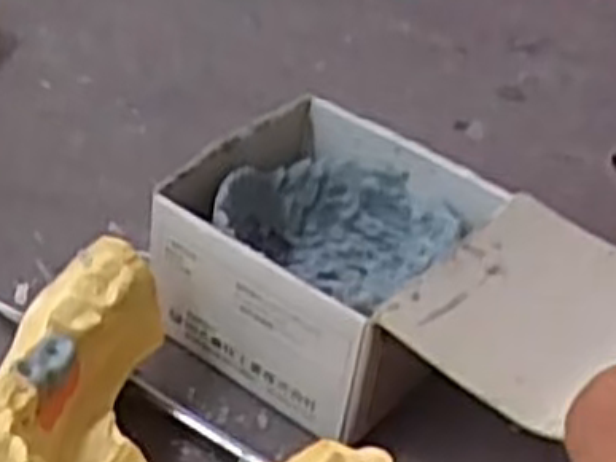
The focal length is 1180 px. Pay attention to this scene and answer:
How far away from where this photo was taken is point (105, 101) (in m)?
0.318

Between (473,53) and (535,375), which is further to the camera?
(473,53)

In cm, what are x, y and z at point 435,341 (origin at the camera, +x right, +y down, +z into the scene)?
(2.2, 1.9, 21.0)

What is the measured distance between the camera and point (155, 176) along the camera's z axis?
0.981 feet

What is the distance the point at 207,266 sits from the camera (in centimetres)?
23.2

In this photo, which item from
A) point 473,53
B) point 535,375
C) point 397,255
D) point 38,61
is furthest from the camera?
point 473,53

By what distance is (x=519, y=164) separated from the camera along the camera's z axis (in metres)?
0.322

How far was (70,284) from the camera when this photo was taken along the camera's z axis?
0.217 metres

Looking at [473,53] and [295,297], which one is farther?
[473,53]

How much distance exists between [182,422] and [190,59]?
14.3 cm

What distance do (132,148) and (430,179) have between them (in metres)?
0.087

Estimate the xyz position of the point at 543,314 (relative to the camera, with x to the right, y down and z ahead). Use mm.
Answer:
(43, 15, 222)

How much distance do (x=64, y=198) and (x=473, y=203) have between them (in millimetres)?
100

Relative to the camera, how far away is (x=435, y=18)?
379 mm

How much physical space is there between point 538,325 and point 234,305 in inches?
2.25

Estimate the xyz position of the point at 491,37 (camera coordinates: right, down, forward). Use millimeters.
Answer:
(55, -59, 373)

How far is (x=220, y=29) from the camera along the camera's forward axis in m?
0.360

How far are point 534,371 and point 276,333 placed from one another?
4.9cm

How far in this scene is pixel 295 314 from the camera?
0.731 ft

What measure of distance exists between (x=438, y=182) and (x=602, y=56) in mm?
137

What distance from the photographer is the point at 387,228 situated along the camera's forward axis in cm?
26.6

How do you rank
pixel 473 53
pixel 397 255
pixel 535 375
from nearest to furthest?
pixel 535 375 → pixel 397 255 → pixel 473 53
